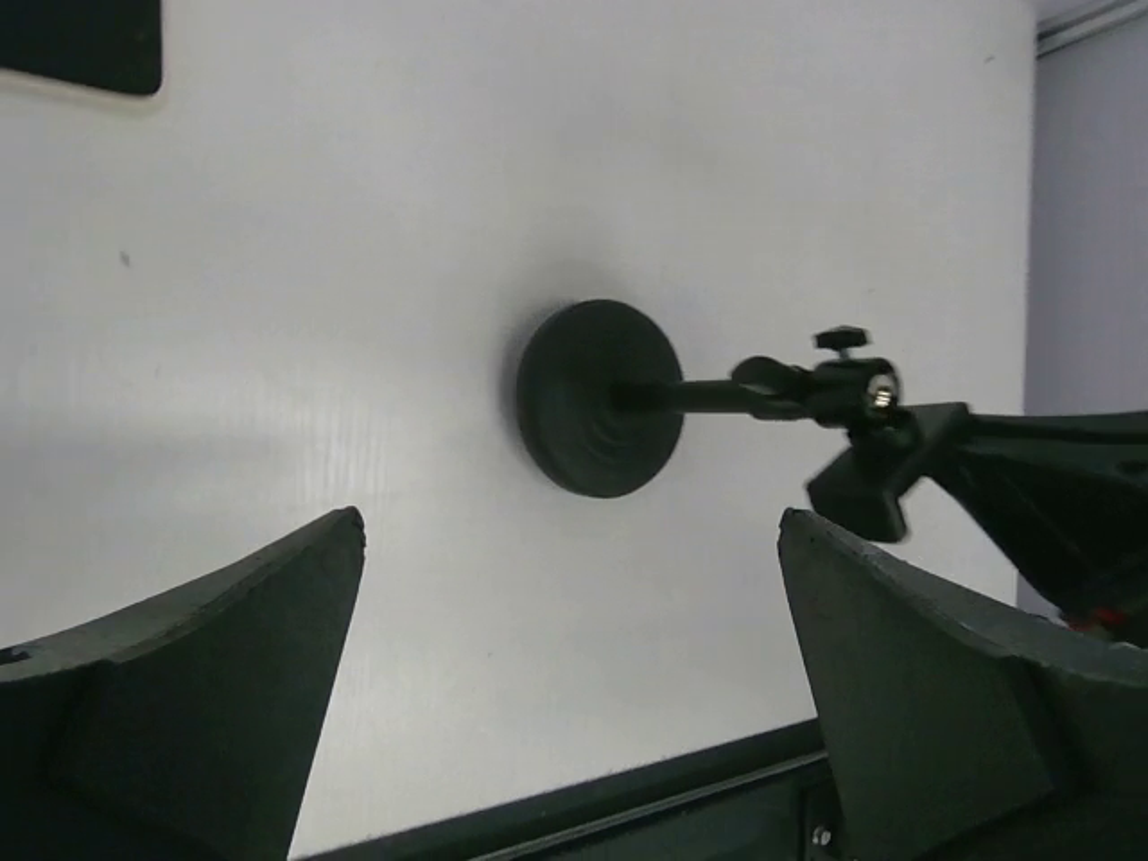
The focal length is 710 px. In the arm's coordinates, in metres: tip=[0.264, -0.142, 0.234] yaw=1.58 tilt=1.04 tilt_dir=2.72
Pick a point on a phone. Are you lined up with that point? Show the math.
Phone: pixel (78, 43)
Where the gripper would land if lowered vertically: (303, 482)
Gap right in the picture ≈ -0.088 m
Gap up in the picture ≈ 0.175 m
Picture right, in the arm's axes = (cos(yaw), sin(yaw)) = (cos(1.58), sin(1.58)) = (-0.009, 1.000)
Picture up, in the arm's axes = (-sin(yaw), cos(yaw)) = (-1.000, -0.009)
Move = gap right × picture right + gap up × picture up = -0.088 × (-0.009, 1.000) + 0.175 × (-1.000, -0.009) = (-0.174, -0.090) m
Target = tip + move = (0.264, -0.142) + (-0.174, -0.090) = (0.090, -0.232) m
Distance to move = √((-0.174)² + (-0.090)²) = 0.196 m
Lined up (within 0.02 m)? 0.196 ≥ 0.02, so no
